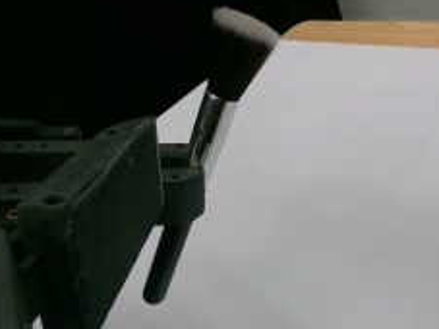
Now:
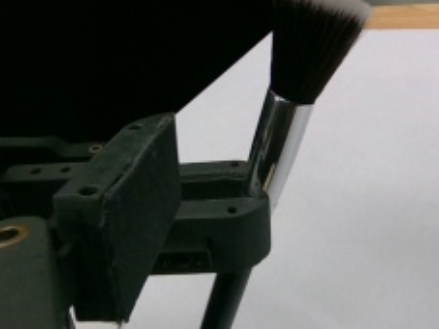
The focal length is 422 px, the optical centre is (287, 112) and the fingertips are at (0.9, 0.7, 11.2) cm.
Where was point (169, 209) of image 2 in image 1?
[148, 216]
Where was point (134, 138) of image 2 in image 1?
[109, 143]
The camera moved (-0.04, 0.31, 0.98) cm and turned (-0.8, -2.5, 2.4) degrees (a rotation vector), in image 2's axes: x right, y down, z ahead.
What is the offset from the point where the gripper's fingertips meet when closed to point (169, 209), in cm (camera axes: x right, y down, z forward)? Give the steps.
Same point in image 1: (148, 216)
Lens distortion: small
Without the rotation = (148, 216) rotated by (0.8, 2.5, -2.4) degrees = (173, 214)
Disparity in y = 214 - 209 = 5 px, too small to triangulate
Estimated depth: about 9.3 cm
Right of the camera = (x - centre x) * depth / focal length = (169 - 287) * 9.3 / 422 = -2.6 cm
Down from the camera = (y - centre y) * depth / focal length = (209 - 112) * 9.3 / 422 = 2.1 cm
From the fingertips = (right, down, depth) - fingertips = (-2.6, 2.1, 9.3) - (0.9, 0.7, 11.2) = (-3.5, 1.4, -1.9) cm
Between the fingers? maybe
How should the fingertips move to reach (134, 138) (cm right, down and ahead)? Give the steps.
Same point in image 1: (109, 143)
Lens distortion: small
Without the rotation = (109, 143) rotated by (0.8, 2.5, -2.4) degrees = (132, 144)
Disparity in y = 144 - 138 = 6 px, too small to triangulate
Estimated depth: about 8.8 cm
Right of the camera = (x - centre x) * depth / focal length = (134 - 287) * 8.8 / 422 = -3.2 cm
Down from the camera = (y - centre y) * depth / focal length = (138 - 112) * 8.8 / 422 = 0.5 cm
From the fingertips = (right, down, depth) - fingertips = (-3.2, 0.5, 8.8) - (0.9, 0.7, 11.2) = (-4.1, -0.2, -2.4) cm
Between the fingers? maybe
